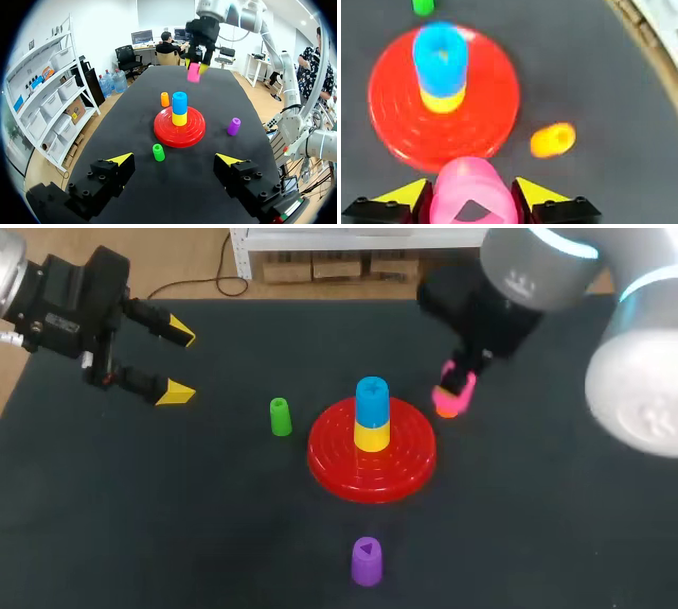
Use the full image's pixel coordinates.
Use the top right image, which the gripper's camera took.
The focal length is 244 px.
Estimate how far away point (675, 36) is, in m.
1.128
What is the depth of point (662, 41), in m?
1.237
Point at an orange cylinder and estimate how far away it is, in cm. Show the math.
Pixel: (552, 138)
Endpoints: (548, 126), (558, 155)
Size in the image = √((558 − 548)² + (155 − 126)²) = 31 px
Real size ≈ 3.1 cm
Distance = focal length × real size / size in the image = 244 × 3.1 / 31 = 24.4 cm
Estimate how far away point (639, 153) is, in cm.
29.8
